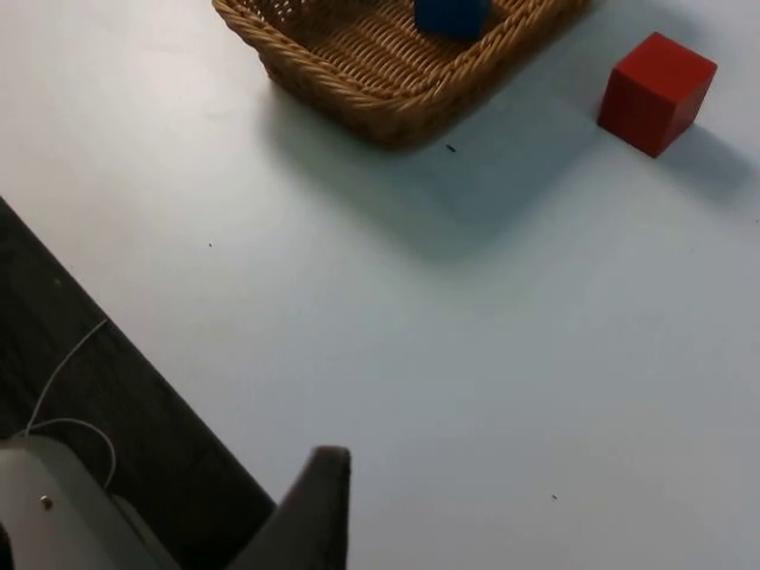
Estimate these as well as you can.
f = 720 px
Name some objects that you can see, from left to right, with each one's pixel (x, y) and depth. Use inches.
brown wicker basket: [366, 64], 21.2 in
red cube: [659, 88], 18.1 in

